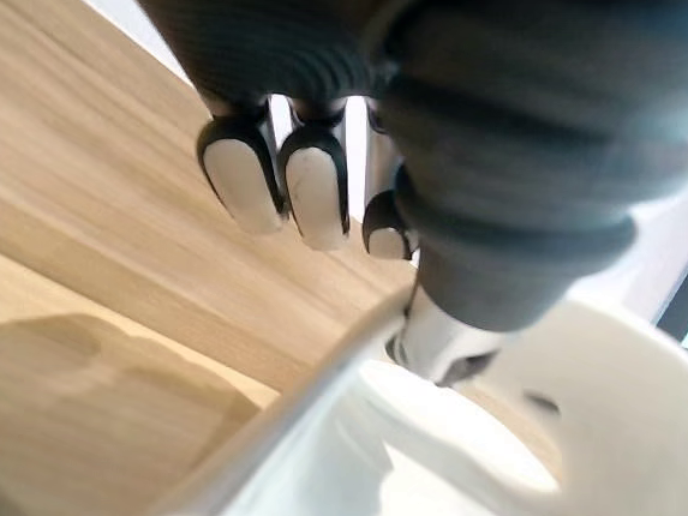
(1) What's the distance from my viewpoint to the point at column 419, row 171? (Unit: meters)
Solution: 0.058 metres or so.
(2) Is the point at column 389, row 313 farther from the camera than the point at column 127, row 345, or is it the other way around?
Solution: I think the point at column 127, row 345.
(3) What's the z-distance of the point at column 43, row 233 from the camera? (Unit: meters)
Solution: I'd say 0.119 metres.
(4) How far away does the point at column 102, row 396 sit from the point where this was shot? (Unit: meters)
Solution: Maybe 0.122 metres.
(5) What is the depth value of the point at column 322, row 390? (Unit: meters)
Solution: Looks like 0.107 metres.
